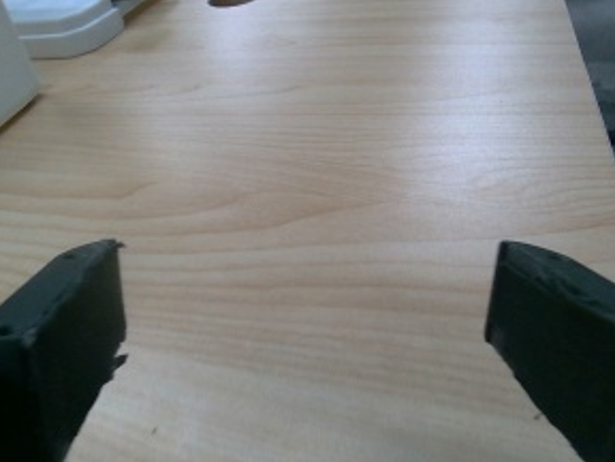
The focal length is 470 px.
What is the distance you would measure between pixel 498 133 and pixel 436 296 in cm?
10.2

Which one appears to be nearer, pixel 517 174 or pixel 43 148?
pixel 517 174

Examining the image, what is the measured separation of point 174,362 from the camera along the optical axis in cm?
14.7

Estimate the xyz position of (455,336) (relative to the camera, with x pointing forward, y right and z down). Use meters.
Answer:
(0.146, 0.045, 0.032)

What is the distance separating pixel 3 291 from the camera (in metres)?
0.176

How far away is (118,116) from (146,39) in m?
0.121

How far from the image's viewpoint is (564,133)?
216 mm

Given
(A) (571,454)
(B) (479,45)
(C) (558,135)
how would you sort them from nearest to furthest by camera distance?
(A) (571,454), (C) (558,135), (B) (479,45)

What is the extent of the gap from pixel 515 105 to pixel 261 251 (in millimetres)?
149

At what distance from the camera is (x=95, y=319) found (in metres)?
0.079

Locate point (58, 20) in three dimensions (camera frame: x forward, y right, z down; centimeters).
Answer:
(33.7, -18.8, -15.9)

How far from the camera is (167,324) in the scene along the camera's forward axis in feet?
0.518

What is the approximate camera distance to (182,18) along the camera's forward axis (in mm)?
384

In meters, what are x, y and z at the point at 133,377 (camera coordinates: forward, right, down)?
(0.144, -0.056, 0.047)

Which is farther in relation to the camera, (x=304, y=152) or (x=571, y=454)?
(x=304, y=152)

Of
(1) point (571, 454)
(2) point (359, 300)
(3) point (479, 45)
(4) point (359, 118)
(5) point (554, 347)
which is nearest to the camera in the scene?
(5) point (554, 347)

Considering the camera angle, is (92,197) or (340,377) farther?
(92,197)

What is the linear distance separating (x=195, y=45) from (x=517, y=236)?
10.41 inches

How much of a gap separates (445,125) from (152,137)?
152mm

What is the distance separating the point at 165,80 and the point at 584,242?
0.252 meters

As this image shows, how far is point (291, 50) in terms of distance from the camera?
1.026ft

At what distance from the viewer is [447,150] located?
21.5 centimetres

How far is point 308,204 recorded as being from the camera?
7.77 inches
